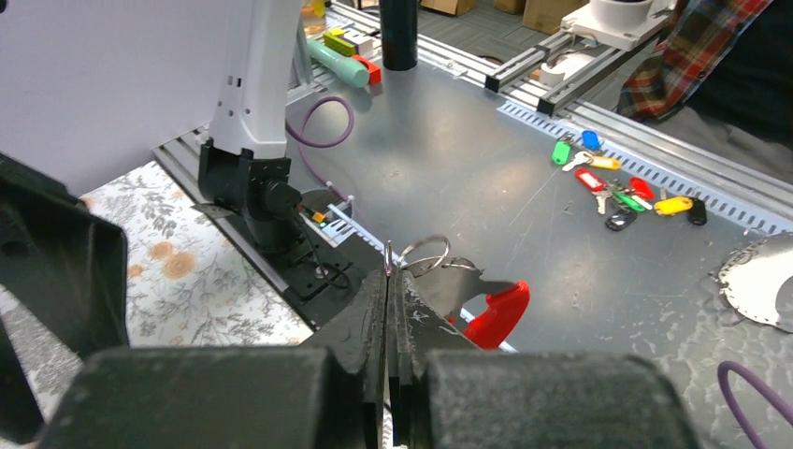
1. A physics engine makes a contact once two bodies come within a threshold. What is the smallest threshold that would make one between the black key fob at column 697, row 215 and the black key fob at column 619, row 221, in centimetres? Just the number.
6.4
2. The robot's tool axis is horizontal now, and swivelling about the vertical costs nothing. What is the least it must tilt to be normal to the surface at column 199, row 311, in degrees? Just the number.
90
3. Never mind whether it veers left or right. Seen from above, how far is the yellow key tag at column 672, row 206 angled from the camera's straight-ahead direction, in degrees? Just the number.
80
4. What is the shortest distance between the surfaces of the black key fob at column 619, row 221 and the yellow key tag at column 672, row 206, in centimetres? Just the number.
3.1
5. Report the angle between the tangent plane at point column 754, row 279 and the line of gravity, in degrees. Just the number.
88
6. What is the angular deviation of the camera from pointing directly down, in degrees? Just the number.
41
